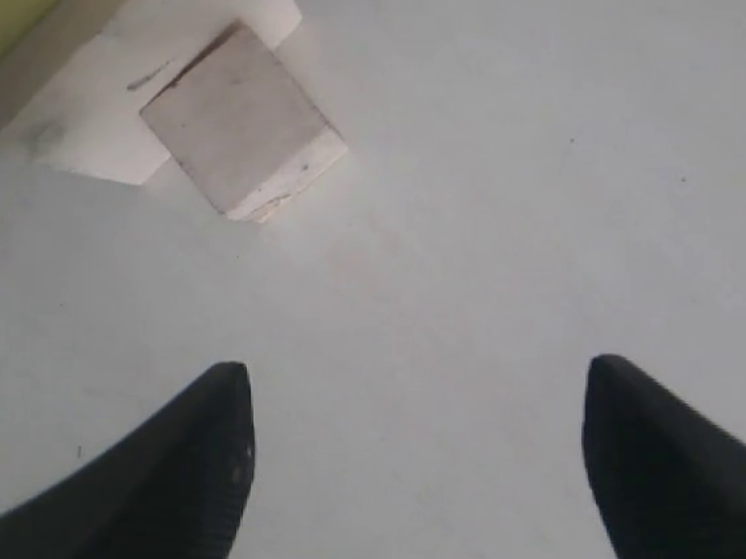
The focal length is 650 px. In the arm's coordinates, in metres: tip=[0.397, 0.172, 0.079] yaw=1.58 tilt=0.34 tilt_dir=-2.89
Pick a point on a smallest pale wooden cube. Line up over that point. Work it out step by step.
Smallest pale wooden cube: at (234, 118)
Where the gripper would land: (435, 318)
Offset right in the picture: about -0.056 m
Offset up in the picture: about 0.061 m
Picture right, in the arm's axes = (cos(yaw), sin(yaw)) = (cos(1.58), sin(1.58)) = (-0.009, 1.000)
Picture up, in the arm's axes = (-sin(yaw), cos(yaw)) = (-1.000, -0.009)
Move = offset right * picture right + offset up * picture up = -0.056 * (-0.009, 1.000) + 0.061 * (-1.000, -0.009) = (-0.060, -0.057) m
New position = tip + move = (0.397, 0.172) + (-0.060, -0.057) = (0.337, 0.115) m
Distance to move = sqrt((-0.060)^2 + (-0.057)^2) = 0.083 m
Lined up to begin with (within 0.02 m)? 0.083 >= 0.02, so no
